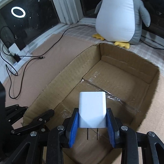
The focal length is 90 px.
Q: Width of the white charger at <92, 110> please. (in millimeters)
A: 33 millimeters
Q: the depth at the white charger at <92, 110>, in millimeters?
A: 106 millimeters
